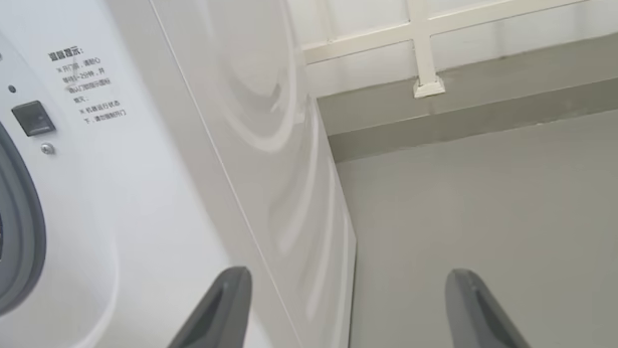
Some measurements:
In the comparison between the point at x=272, y=225 and the point at x=585, y=288, the closer to the camera is the point at x=272, y=225.
In the comparison between the point at x=458, y=257 and the point at x=591, y=85, the closer to the camera is the point at x=458, y=257.
In the comparison between the point at x=428, y=320 and the point at x=370, y=271, the closer to the camera is the point at x=428, y=320.
The z-distance from the camera to the point at x=185, y=239 is 13.7 inches.
Between the point at x=591, y=85 and the point at x=185, y=239, the distance is 36.8 inches.
